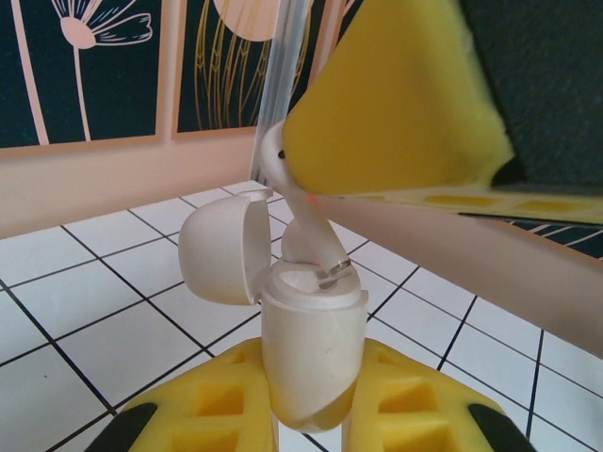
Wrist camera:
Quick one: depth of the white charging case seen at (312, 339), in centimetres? 6.4
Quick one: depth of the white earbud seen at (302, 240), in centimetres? 7.5
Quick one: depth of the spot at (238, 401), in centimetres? 6.8
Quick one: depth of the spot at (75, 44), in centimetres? 45.1
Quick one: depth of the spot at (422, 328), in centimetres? 49.4
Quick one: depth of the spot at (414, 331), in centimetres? 48.2
